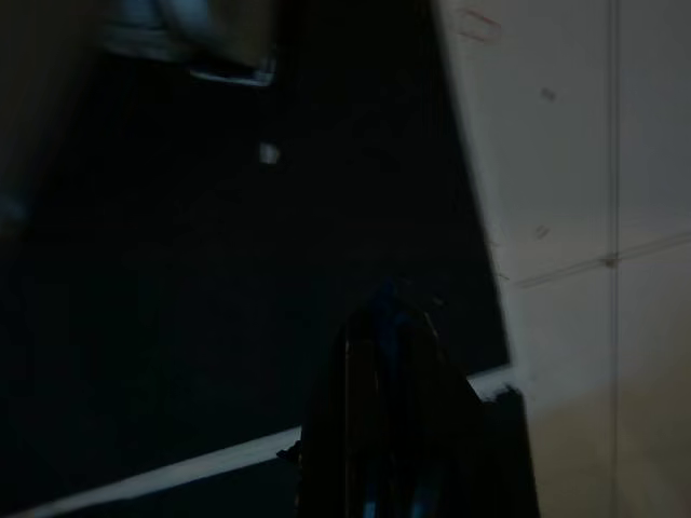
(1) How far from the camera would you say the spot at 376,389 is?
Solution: 7.5 centimeters.
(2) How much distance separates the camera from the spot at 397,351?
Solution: 8.1 centimeters or so.
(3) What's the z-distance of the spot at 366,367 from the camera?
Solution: It's about 7.9 centimeters away.
